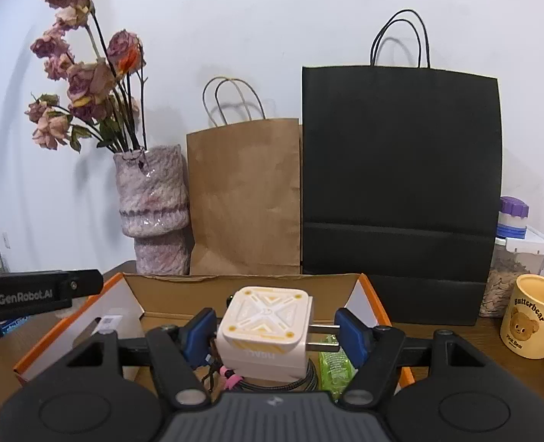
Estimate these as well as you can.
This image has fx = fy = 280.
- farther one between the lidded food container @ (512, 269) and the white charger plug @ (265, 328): the lidded food container
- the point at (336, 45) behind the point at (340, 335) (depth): 269 millimetres
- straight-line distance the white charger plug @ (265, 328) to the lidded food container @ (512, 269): 368 millimetres
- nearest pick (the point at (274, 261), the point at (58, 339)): the point at (58, 339)
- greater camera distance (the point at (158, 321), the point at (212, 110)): the point at (212, 110)
